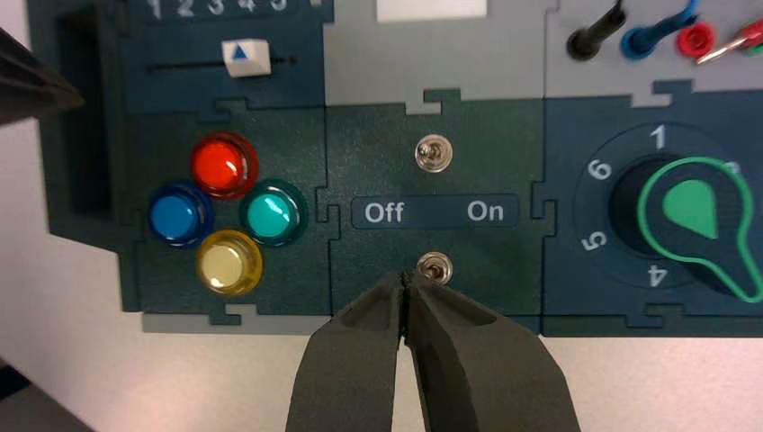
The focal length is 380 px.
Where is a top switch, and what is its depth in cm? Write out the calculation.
Pixel: (431, 154)
Edge pixels: (415, 153), (453, 153)
Apparent size = 453 − 415 = 38 px
True size ≈ 1.7 cm
Depth = focal length × true size ÷ apparent size = 380 × 1.7 ÷ 38 = 17.0 cm
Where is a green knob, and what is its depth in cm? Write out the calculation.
Pixel: (697, 220)
Edge pixels: (644, 239), (749, 226)
Apparent size = √((749 − 644)² + (239 − 226)²) = 106 px
True size ≈ 3.9 cm
Depth = focal length × true size ÷ apparent size = 380 × 3.9 ÷ 106 = 14.0 cm
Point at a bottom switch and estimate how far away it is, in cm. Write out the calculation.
Pixel: (435, 266)
Edge pixels: (420, 258), (451, 272)
Apparent size = √((451 − 420)² + (272 − 258)²) = 34 px
True size ≈ 1.6 cm
Depth = focal length × true size ÷ apparent size = 380 × 1.6 ÷ 34 = 17.9 cm
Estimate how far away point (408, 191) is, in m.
0.176
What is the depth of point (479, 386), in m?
0.070
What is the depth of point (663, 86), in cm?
16.4
